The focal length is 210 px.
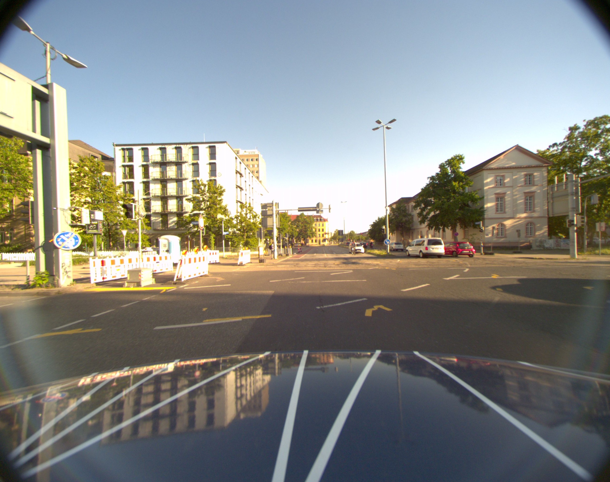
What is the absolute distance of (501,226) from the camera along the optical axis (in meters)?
33.4

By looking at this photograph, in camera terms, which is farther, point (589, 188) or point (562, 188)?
point (589, 188)

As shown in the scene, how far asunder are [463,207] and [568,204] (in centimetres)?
1783

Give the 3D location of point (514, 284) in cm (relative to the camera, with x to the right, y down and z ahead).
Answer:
(709, 140, 727)

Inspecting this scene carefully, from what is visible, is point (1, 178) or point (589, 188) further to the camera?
point (589, 188)

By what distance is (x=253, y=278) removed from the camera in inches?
403

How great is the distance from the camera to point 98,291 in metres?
8.07

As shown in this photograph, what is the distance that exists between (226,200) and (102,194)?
14.8m

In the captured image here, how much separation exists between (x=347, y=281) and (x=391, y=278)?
1.99 m

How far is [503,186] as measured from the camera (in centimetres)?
3330

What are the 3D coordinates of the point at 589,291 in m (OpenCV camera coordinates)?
(8.04, 1.37, 6.08)

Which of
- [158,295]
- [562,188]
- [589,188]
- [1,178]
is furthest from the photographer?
[589,188]

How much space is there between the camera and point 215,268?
593 inches

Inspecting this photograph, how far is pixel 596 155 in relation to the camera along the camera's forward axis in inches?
1297

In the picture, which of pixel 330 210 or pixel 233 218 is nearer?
pixel 330 210

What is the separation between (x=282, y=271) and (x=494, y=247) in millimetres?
34769

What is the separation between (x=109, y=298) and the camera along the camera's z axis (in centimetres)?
687

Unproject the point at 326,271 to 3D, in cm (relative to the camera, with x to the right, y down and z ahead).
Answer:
(107, 153, 1152)

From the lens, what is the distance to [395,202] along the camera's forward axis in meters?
62.2

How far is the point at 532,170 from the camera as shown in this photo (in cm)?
3286

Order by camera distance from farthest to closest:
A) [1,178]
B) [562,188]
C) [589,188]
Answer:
[589,188]
[1,178]
[562,188]

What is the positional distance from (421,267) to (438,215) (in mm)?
31280

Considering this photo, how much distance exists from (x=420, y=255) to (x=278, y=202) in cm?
1483
